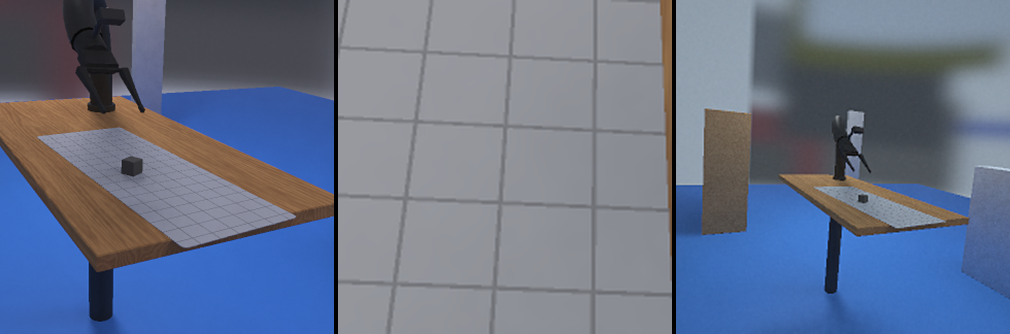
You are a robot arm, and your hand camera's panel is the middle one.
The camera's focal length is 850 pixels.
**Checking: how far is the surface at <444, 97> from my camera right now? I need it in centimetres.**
37.9 cm

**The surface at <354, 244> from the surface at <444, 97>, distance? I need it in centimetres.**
7.9 cm

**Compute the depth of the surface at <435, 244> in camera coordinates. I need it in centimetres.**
33.9 cm

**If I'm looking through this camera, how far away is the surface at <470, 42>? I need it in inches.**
15.6 in

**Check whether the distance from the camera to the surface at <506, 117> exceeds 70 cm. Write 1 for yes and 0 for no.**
0

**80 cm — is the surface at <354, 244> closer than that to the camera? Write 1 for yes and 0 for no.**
1

